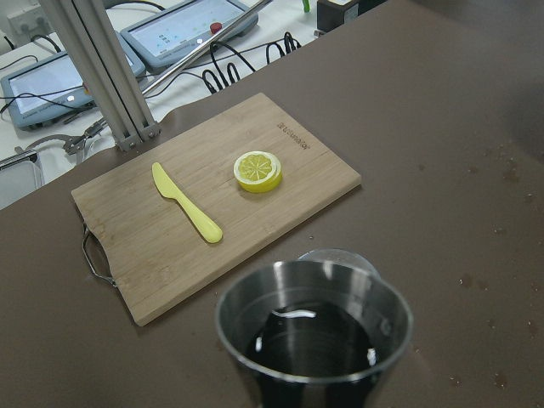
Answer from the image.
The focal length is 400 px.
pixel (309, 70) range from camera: 0.69 m
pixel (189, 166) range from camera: 0.56 m
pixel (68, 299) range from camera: 0.48 m
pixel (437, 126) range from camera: 0.58 m
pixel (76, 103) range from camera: 0.83 m
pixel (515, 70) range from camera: 0.64 m
